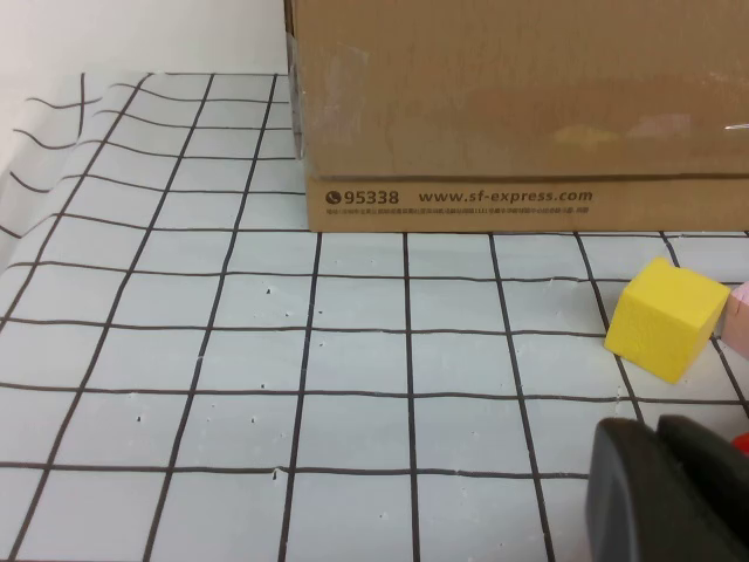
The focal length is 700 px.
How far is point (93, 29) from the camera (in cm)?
56.3
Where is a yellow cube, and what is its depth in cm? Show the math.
Pixel: (668, 320)
Edge pixels: (640, 367), (689, 269)
Size in the image = √((689 − 640)² + (367 − 269)²) = 110 px
True size ≈ 5.1 cm
Distance from the camera = focal length × true size ÷ size in the image = 700 × 5.1 ÷ 110 = 32.5 cm
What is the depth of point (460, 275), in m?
0.392
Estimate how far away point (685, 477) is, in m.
0.090
